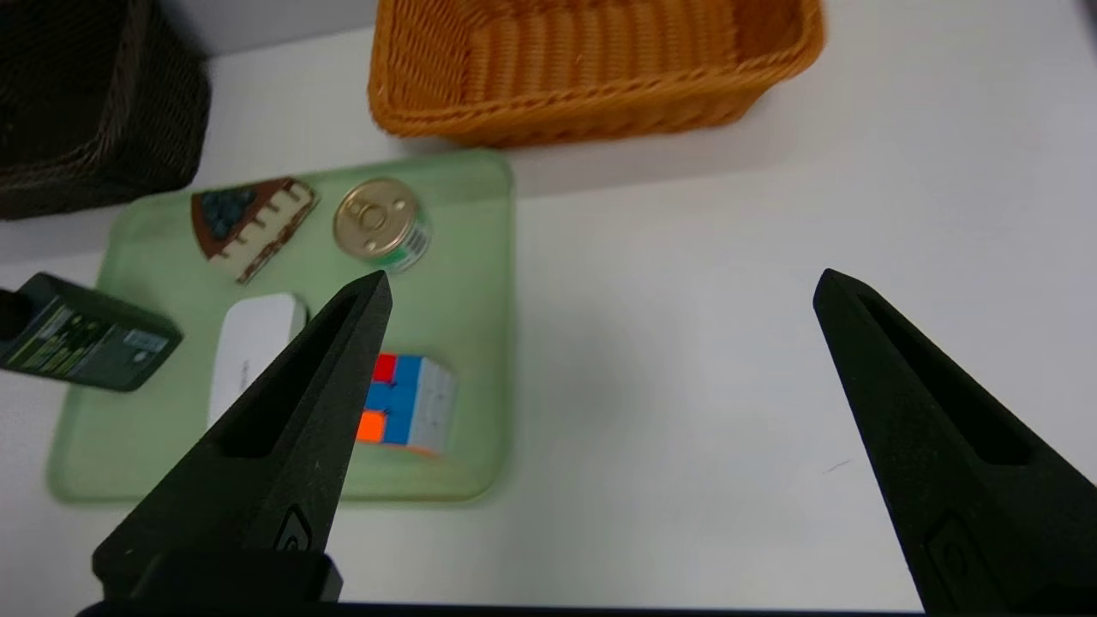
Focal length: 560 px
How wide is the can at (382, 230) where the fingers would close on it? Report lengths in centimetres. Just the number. 7.2
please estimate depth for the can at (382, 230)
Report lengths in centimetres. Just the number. 40.3
